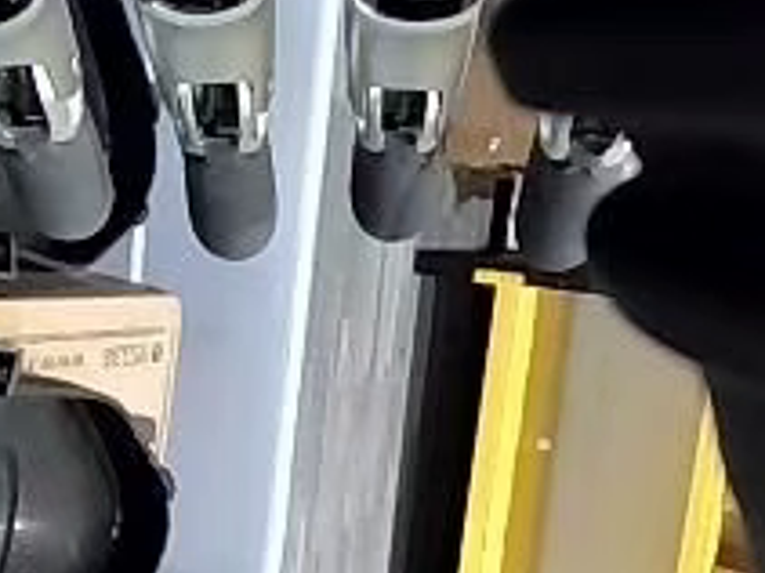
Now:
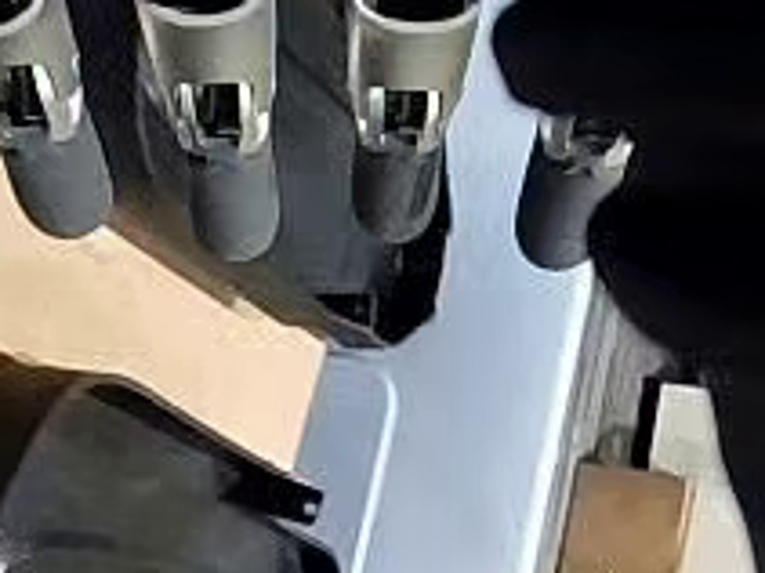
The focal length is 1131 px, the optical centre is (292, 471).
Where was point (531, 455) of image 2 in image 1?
out of view
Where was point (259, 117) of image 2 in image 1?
moved
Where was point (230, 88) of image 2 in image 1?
on the gripper
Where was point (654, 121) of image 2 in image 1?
on the gripper
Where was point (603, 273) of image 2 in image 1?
on the gripper
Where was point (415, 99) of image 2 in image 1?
on the gripper
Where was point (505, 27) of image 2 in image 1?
on the gripper
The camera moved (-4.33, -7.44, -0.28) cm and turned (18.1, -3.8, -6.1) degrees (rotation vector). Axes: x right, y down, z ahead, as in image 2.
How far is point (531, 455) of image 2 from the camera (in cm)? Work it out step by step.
In image 1: out of view, so can't triangulate
Estimated depth ≈ 49.9 cm
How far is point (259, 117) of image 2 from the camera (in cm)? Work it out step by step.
In image 1: it moved, so can't triangulate
Estimated depth ≈ 15.9 cm
